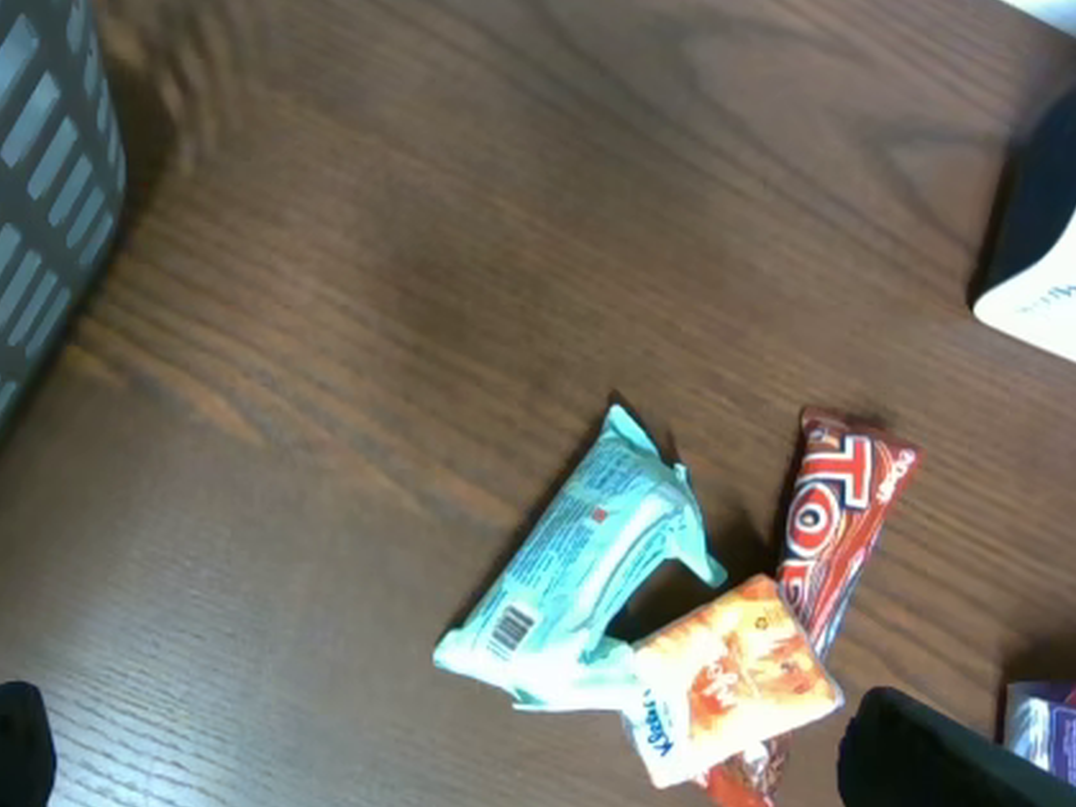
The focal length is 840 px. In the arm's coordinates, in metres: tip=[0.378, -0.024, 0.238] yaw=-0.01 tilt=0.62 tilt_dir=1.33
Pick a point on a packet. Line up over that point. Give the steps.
Packet: at (621, 523)
Spot straight below the gripper: (336, 608)
Offset right in the image ~ 0.104 m
Offset up in the image ~ 0.034 m
Image right, in the arm's axes = (cos(yaw), sin(yaw)) = (cos(-0.01), sin(-0.01)) = (1.000, -0.010)
Image up, in the arm's axes = (-sin(yaw), cos(yaw)) = (0.010, 1.000)
Move = offset right * image right + offset up * image up = 0.104 * (1.000, -0.010) + 0.034 * (0.010, 1.000) = (0.104, 0.033) m
Target = tip + move = (0.378, -0.024) + (0.104, 0.033) = (0.482, 0.009) m
Length of the move = sqrt(0.104**2 + 0.033**2) = 0.109 m
Lined up before the move (within 0.02 m)? 0.109 >= 0.02, so no
